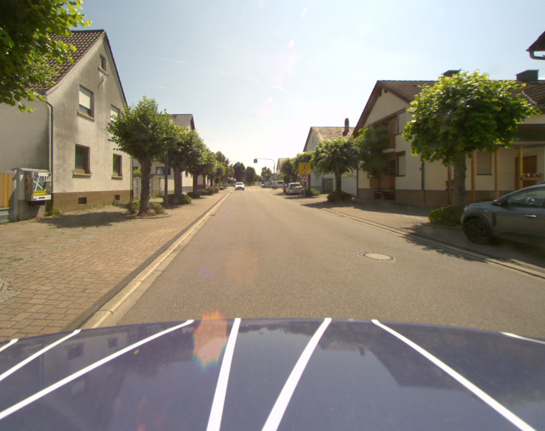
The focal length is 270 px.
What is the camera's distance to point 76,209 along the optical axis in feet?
36.5

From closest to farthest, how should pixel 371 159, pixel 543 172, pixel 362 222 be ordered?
pixel 362 222 → pixel 543 172 → pixel 371 159

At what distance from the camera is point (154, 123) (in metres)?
10.0

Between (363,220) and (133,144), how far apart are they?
11.0 meters

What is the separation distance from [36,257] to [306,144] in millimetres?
40570

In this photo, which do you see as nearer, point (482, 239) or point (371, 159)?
point (482, 239)

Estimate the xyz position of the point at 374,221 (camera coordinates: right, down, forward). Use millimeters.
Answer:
(4496, 194, 12951)

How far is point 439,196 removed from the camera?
54.1 feet

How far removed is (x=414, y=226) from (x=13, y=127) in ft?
52.7

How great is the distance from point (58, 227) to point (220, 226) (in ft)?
18.0

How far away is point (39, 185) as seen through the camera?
8.43 m

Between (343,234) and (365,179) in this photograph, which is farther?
(365,179)

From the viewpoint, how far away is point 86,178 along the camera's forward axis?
1168cm

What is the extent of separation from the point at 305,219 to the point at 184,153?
855 cm

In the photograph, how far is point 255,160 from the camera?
54.2 m

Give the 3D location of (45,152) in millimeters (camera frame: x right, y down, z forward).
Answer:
(-8695, -2363, 8962)

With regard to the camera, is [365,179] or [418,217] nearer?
[418,217]

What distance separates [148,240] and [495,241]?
8.57 m

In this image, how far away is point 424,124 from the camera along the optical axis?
30.3 feet

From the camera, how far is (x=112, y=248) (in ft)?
20.7

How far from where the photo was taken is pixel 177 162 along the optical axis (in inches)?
633

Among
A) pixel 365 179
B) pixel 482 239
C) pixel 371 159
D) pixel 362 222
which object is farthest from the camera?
pixel 365 179

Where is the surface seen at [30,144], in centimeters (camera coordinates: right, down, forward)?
(-923, -264, 880)
